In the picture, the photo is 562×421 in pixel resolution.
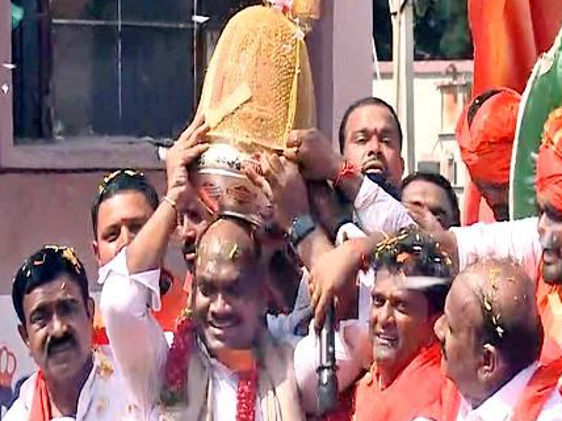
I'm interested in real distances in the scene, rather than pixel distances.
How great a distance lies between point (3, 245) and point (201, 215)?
127 inches

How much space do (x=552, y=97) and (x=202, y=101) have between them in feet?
2.92

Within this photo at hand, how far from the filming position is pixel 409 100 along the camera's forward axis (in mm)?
13745

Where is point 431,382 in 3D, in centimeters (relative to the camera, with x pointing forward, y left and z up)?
(376, -31, -36)

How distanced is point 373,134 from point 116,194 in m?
1.19

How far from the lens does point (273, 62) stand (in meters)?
4.01

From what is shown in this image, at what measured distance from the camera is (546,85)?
441 cm

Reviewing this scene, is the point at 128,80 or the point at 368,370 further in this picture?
the point at 128,80

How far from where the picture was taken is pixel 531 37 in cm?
519

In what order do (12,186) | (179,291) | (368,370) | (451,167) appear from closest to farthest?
(368,370)
(179,291)
(12,186)
(451,167)

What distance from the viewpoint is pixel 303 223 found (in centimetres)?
403

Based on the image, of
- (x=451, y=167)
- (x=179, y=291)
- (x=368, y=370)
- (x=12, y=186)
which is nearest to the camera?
(x=368, y=370)

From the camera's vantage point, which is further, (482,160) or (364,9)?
(364,9)

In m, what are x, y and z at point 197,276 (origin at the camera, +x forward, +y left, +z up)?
(3.97, 0.18, -0.14)

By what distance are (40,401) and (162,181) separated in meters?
3.25

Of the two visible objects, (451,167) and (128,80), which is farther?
(451,167)

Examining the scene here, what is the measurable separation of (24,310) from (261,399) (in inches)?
26.3

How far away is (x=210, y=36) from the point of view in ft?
25.0

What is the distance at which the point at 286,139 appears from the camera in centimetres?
397

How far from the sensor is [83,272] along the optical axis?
173 inches

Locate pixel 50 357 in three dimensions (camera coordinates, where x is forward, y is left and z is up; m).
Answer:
(4.22, 0.54, -0.34)

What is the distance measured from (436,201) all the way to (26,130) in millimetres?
2555

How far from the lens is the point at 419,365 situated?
379 centimetres
